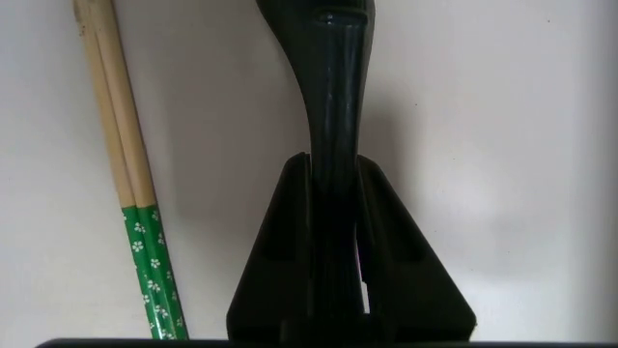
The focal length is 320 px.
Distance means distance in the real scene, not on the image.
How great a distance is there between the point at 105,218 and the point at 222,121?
74 mm

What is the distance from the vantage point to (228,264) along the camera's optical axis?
0.15 metres

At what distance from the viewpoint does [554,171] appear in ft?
0.49

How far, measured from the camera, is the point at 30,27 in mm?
136

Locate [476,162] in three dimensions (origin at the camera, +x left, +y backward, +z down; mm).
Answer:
(-81, -149, -5)

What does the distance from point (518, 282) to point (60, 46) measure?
0.24 meters

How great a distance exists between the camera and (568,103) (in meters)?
0.14

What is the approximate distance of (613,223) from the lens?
0.15 m

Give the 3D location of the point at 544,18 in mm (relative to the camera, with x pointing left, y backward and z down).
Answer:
(-102, -134, -66)

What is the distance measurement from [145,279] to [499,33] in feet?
0.63

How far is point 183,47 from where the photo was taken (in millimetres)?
139

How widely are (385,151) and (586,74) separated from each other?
3.77 inches

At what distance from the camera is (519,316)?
15.5cm

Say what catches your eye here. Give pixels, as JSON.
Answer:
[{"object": "glossy black spoon", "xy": [332, 97]}]

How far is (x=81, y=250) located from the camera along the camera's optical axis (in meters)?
0.15
